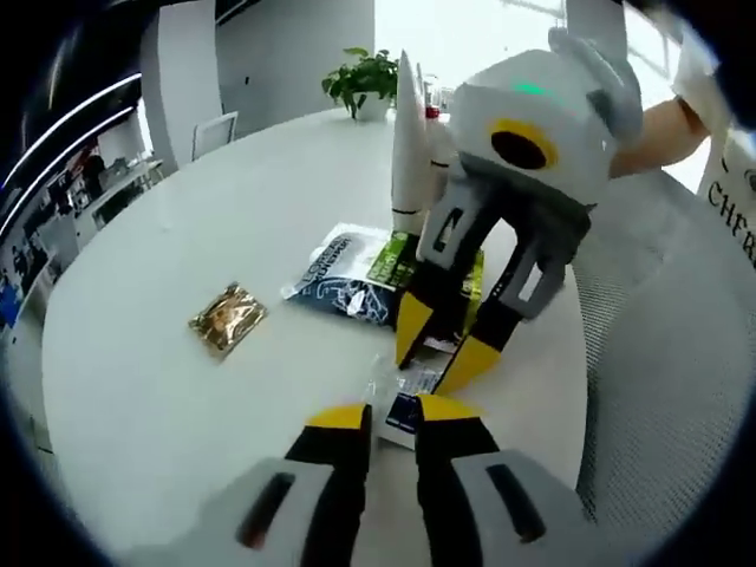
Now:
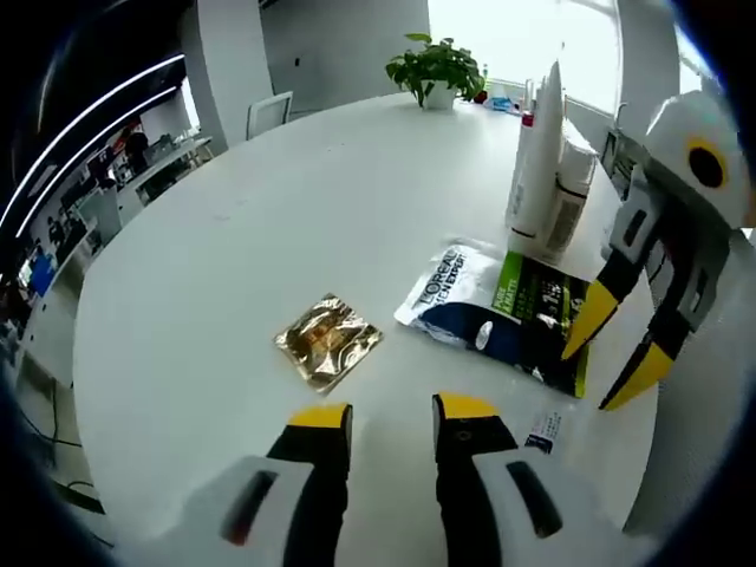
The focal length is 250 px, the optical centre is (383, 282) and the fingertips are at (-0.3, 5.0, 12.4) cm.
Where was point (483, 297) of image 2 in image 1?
[360, 270]
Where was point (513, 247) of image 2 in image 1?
[397, 226]
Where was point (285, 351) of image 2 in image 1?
[196, 331]
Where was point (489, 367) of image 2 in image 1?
[360, 330]
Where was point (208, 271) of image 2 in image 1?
[149, 276]
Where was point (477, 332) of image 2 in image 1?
[350, 300]
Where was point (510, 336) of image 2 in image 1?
[383, 301]
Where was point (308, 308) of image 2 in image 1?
[217, 296]
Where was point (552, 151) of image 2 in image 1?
[414, 140]
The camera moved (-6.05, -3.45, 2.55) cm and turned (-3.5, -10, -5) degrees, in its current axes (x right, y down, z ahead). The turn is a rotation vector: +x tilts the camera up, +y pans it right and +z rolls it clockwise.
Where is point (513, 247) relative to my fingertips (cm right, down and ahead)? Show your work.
Match in image 1: (397, 226)
Lens distortion: too large to triangulate
Depth by eye ≈ 21.2 cm
Right of the camera ≈ 12.3 cm
Down from the camera ≈ -3.3 cm
From the fingertips = (right, down, depth) - fingertips = (12.3, -3.3, 21.2) - (-0.3, 5.0, 12.4) = (12.6, -8.3, 8.8) cm
Between the fingers? no
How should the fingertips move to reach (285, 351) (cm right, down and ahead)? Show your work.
Match in image 1: (196, 331)
Lens distortion: noticeable, but triangulation still works here
With the camera's turn undone = (196, 331) rotated by (3.5, 10, 5) degrees = (255, 298)
Parallax in y = 298 - 351 = -53 px
Pixels from centre = 298 - 282 = 16 px
Depth = (focal length · move down - pixels from centre · move ahead) / parallax = (250 · (-3.45) - 16 · 2.55) / (-53) = (-862.5 - 40.8) / (-53) = -903.3 / (-53) = 17.0 cm
Right of the camera ≈ -7.3 cm
Down from the camera ≈ 5.1 cm
From the fingertips = (right, down, depth) - fingertips = (-7.3, 5.1, 17.0) - (-0.3, 5.0, 12.4) = (-7.0, 0.1, 4.6) cm
Between the fingers? no
